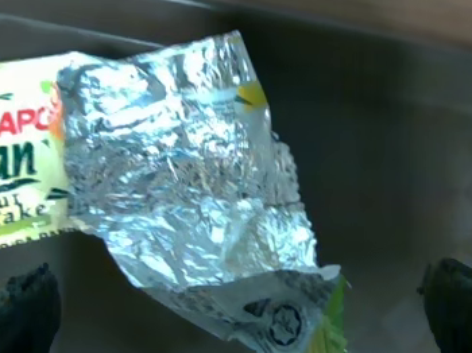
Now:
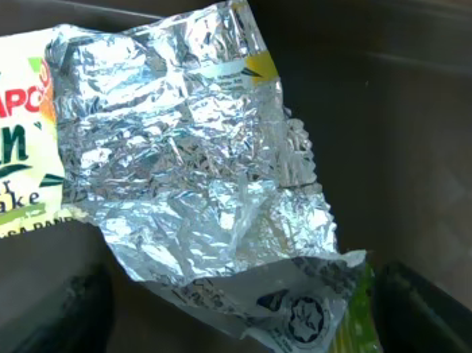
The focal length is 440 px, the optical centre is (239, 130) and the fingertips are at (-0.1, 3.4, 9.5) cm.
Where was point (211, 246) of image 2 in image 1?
[203, 258]
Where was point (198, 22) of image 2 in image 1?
[196, 53]
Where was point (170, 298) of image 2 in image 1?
[167, 303]
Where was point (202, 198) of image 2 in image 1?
[195, 214]
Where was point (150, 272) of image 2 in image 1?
[148, 280]
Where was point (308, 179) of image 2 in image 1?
[292, 199]
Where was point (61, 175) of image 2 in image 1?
[66, 189]
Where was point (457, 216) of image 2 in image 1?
[429, 235]
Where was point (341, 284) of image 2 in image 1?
[318, 295]
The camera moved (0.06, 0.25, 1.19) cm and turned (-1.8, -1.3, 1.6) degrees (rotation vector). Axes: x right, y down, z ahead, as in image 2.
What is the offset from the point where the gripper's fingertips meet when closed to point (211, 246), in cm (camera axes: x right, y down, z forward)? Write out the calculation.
Same point in image 1: (203, 258)
Lens distortion: small
With the camera's turn undone = (203, 258) rotated by (1.8, 1.3, -1.6) degrees = (217, 244)
Shift in x = 217 - 211 = 6 px, too small to triangulate
Estimated depth ≈ 9.3 cm
Right of the camera = (x - centre x) · depth / focal length = (211 - 239) · 9.3 / 440 = -0.6 cm
Down from the camera = (y - centre y) · depth / focal length = (246 - 130) · 9.3 / 440 = 2.5 cm
Offset = (right, down, depth) - fingertips = (-0.6, 2.5, 9.3) - (-0.1, 3.4, 9.5) = (-0.5, -0.9, -0.2) cm
Between the fingers? yes
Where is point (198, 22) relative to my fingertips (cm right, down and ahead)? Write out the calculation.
Same point in image 1: (196, 53)
Lens distortion: small
With the camera's turn undone = (196, 53) rotated by (1.8, 1.3, -1.6) degrees = (203, 40)
Shift in y = 40 - 22 = 18 px
Pixels from centre = 40 - 130 = -90 px
Depth = (focal length · move down - pixels from centre · move ahead) / shift = (440 · 0.25 - (-90) · 1.19) / 18 = (110 - (-107.1)) / 18 = 217.1 / 18 = 12.1 cm
Right of the camera = (x - centre x) · depth / focal length = (198 - 239) · 12.1 / 440 = -1.1 cm
Down from the camera = (y - centre y) · depth / focal length = (22 - 130) · 12.1 / 440 = -3.0 cm
Offset = (right, down, depth) - fingertips = (-1.1, -3.0, 12.1) - (-0.1, 3.4, 9.5) = (-1.0, -6.4, 2.6) cm
Between the fingers? no
